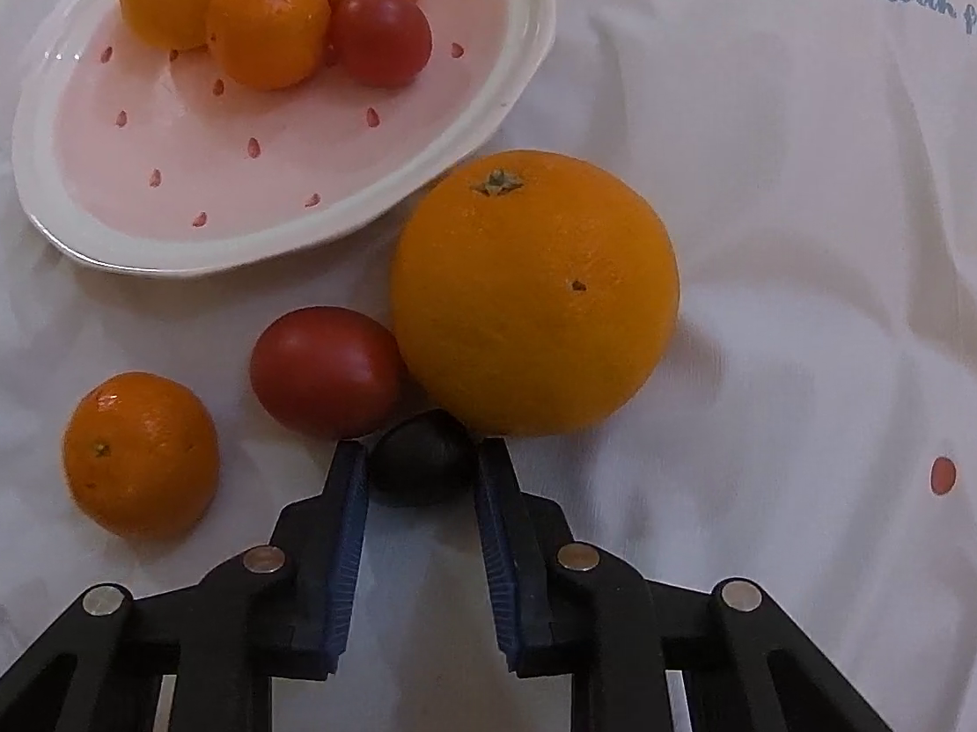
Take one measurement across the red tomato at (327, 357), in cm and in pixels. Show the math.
Physical size: about 3.0 cm
Edges: (327, 306), (327, 440)
Size in pixels = 440 - 306 = 134 px
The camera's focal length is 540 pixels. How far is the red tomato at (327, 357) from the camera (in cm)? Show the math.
Depth = focal length * physical size / size in pixels = 540 * 3.0 / 134 = 12.1 cm
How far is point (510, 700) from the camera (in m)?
0.095
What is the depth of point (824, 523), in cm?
9.6
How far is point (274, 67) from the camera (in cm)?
15.0
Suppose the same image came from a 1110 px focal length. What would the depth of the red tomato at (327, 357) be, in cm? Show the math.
Depth = focal length * physical size / size in pixels = 1110 * 3.0 / 134 = 24.9 cm
